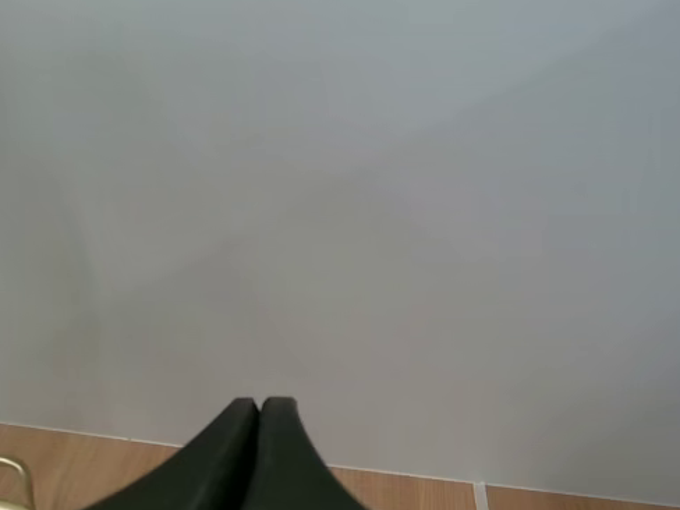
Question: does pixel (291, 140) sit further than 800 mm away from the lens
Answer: No.

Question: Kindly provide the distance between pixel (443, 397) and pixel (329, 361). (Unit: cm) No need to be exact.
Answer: 10 cm.

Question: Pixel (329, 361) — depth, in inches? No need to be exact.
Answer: 18 in.

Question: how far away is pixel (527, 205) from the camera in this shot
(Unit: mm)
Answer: 357 mm.

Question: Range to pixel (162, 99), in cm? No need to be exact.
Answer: 33 cm.

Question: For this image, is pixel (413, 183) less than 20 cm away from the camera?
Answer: No.

